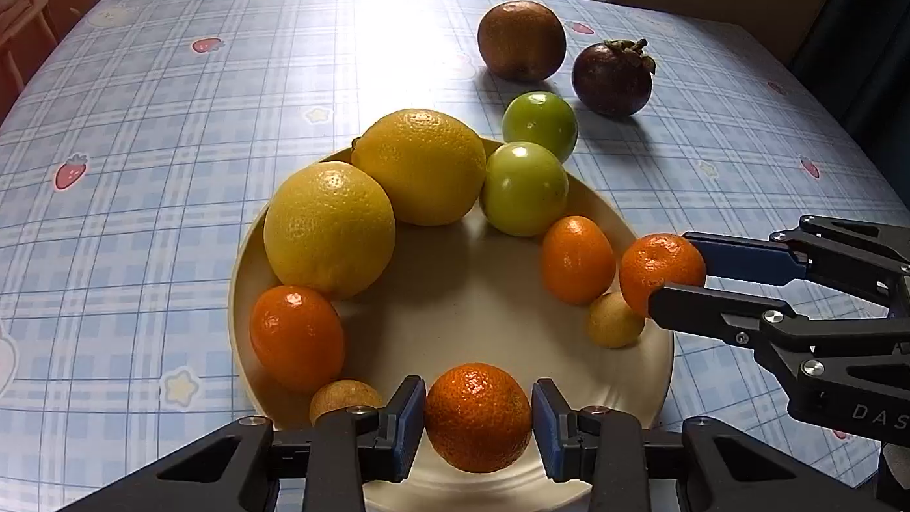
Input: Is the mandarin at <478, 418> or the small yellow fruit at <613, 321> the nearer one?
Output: mandarin
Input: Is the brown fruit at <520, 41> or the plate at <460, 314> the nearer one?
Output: plate
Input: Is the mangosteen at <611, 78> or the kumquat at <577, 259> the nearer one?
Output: kumquat
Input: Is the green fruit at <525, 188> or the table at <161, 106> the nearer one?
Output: green fruit
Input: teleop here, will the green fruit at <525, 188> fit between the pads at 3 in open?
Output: yes
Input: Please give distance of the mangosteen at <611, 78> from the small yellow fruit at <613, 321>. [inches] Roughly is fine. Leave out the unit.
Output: 8
